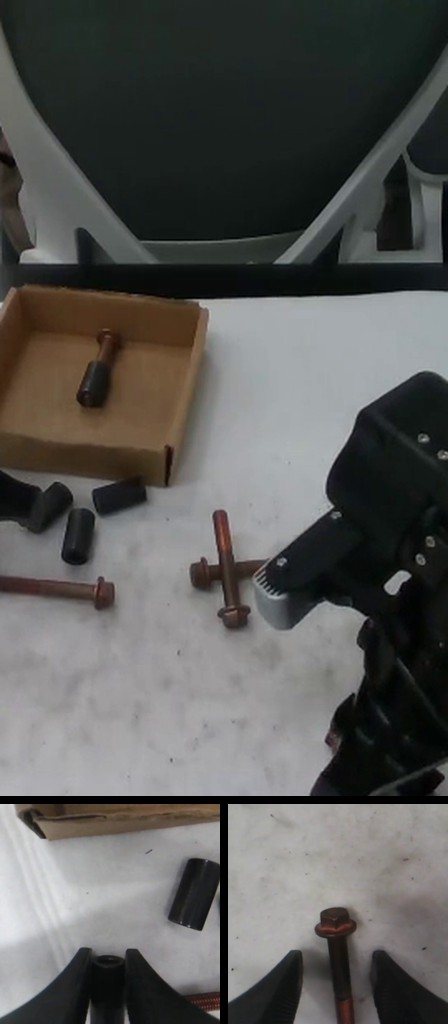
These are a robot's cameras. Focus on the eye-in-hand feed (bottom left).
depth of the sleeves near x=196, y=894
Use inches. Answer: 4 inches
